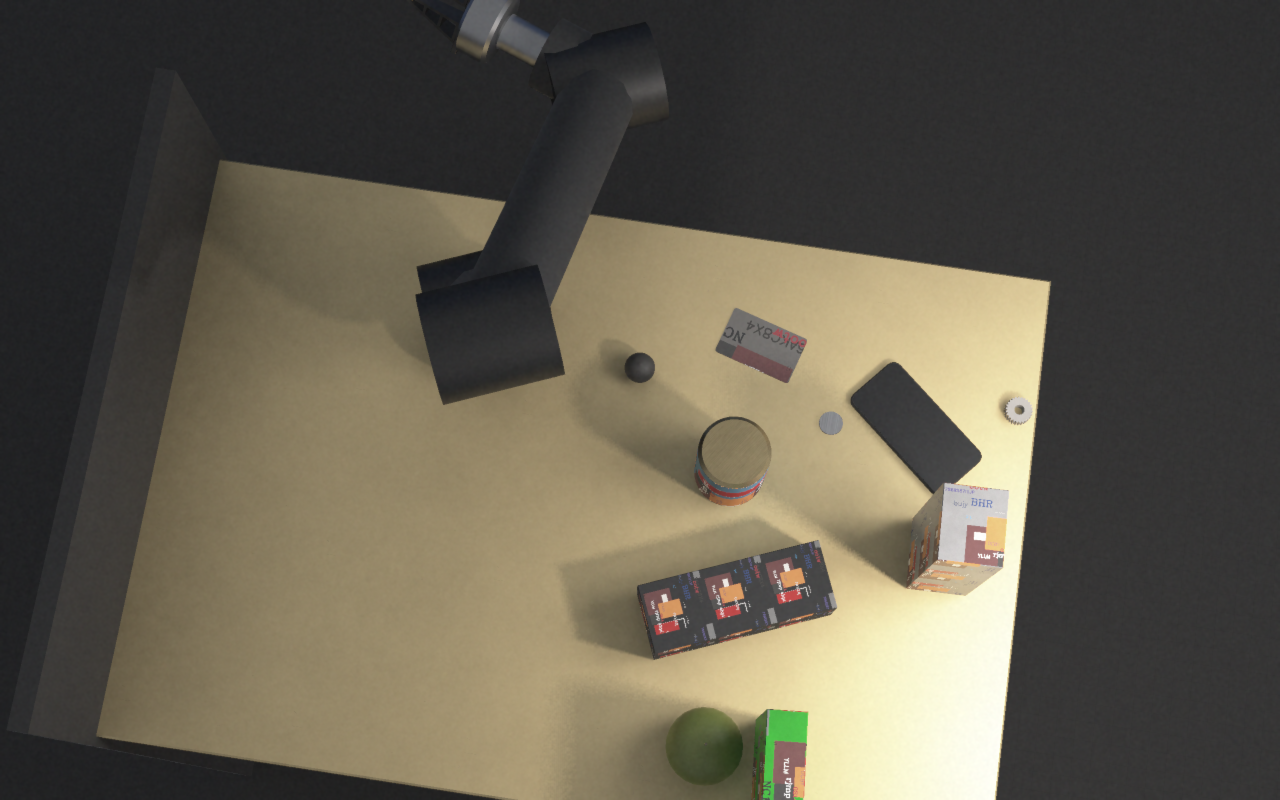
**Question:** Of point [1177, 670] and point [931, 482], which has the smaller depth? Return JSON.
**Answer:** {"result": "point [931, 482]"}

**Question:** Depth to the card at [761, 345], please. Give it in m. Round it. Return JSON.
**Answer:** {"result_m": 2.0}

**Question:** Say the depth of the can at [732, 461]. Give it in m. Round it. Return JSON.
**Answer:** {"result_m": 1.9}

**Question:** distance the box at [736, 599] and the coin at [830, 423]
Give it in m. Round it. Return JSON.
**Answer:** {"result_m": 0.2}

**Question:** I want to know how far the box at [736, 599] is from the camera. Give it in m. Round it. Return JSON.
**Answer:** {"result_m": 1.9}

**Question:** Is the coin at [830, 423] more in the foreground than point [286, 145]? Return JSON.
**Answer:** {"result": true}

